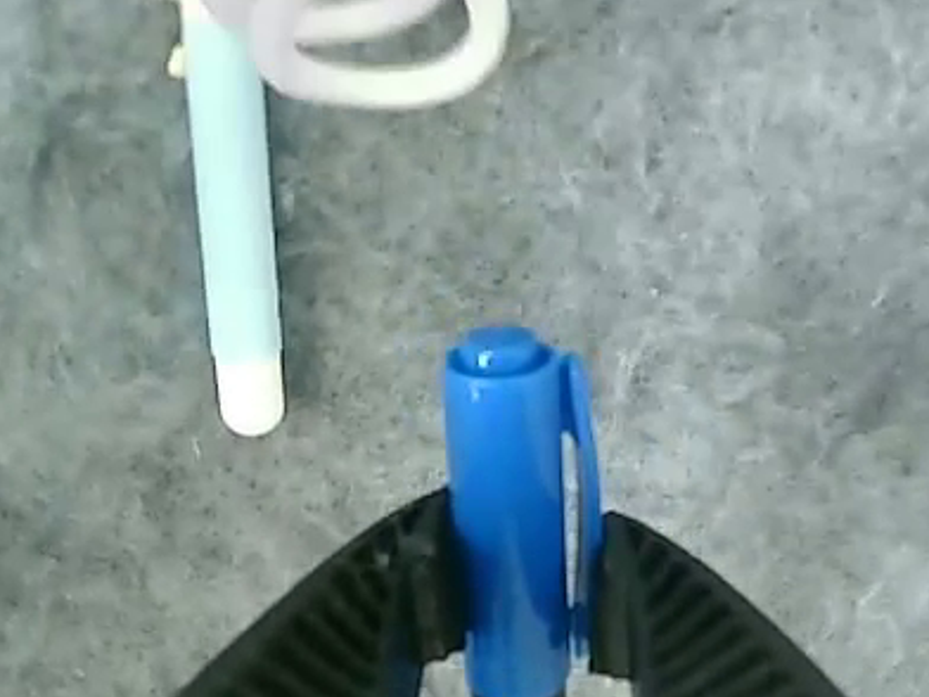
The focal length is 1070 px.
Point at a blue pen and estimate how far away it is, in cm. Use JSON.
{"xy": [517, 394], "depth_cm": 11.2}
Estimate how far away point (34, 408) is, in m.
0.198
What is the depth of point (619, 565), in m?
0.120
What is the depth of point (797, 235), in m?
0.196
